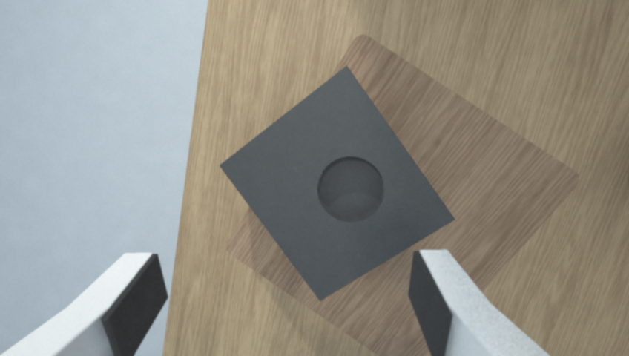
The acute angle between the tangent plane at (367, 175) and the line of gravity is 90 deg.
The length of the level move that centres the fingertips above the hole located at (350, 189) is 1.7 centimetres.
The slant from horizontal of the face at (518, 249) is 2 deg.
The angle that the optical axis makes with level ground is 78 deg.
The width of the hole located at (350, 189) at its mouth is 5.4 centimetres.
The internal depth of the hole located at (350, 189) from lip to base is 1.6 centimetres.
